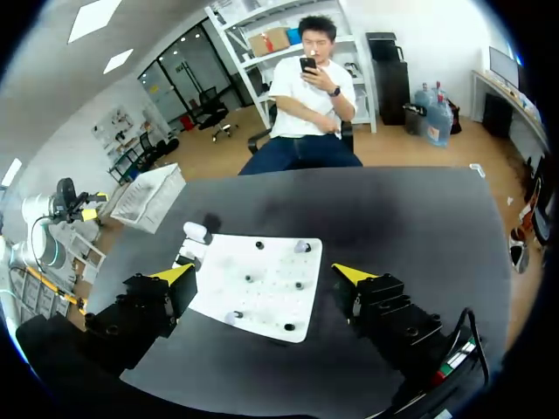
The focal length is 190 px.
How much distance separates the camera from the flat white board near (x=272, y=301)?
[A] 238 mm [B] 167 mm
A
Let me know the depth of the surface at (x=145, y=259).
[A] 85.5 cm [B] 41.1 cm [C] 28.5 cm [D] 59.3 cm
B
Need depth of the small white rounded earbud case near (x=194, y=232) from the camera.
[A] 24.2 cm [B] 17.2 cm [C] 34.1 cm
C
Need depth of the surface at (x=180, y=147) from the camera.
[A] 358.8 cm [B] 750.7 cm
A
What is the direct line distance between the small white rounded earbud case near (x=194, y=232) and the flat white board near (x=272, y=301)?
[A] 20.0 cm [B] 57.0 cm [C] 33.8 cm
A
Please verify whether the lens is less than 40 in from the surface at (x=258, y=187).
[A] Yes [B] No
A
